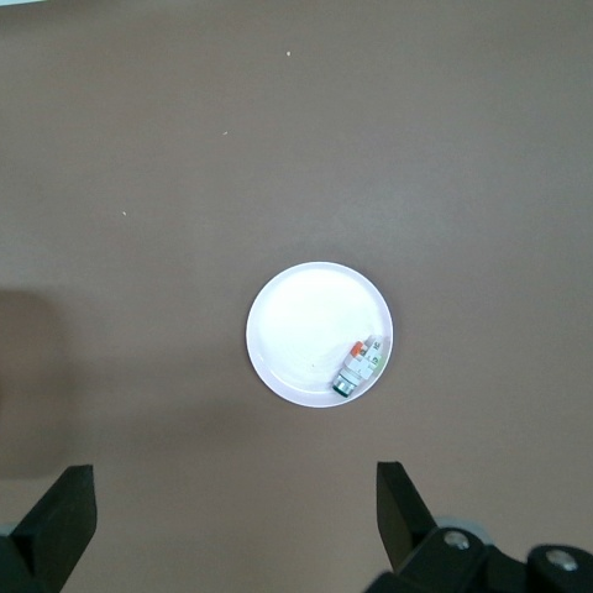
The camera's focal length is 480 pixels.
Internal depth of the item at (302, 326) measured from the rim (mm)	14
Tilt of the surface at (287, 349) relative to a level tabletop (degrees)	2
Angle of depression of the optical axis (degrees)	88
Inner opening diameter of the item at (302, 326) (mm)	174
